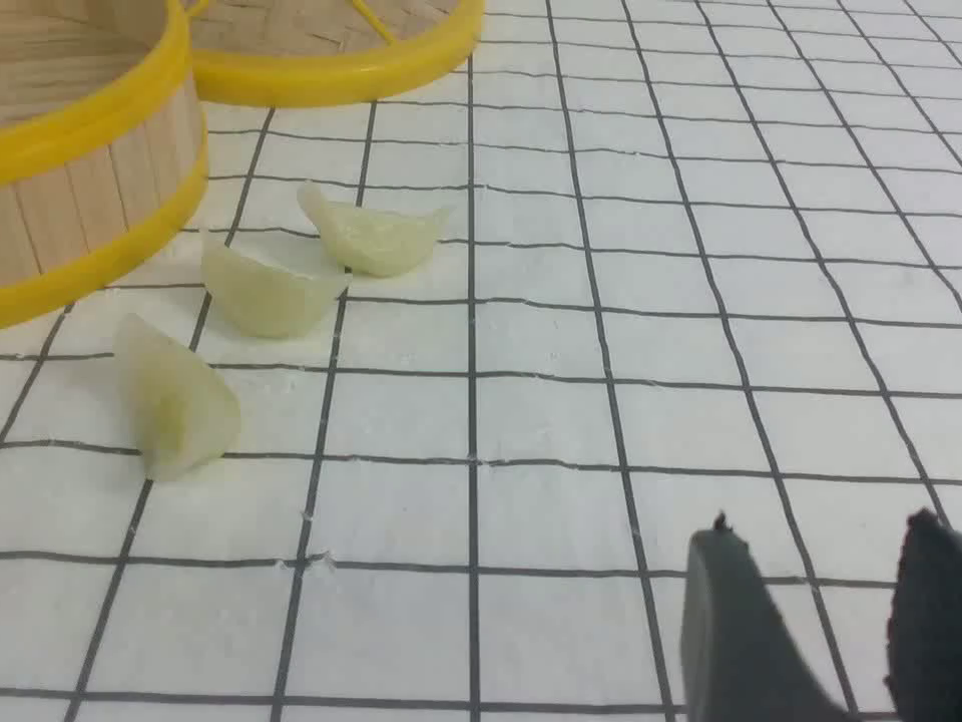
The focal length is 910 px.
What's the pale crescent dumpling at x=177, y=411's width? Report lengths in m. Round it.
Approx. 0.03 m.
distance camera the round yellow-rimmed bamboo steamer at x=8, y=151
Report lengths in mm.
Approx. 288 mm.
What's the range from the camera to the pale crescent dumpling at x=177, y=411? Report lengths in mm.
Approx. 270 mm.
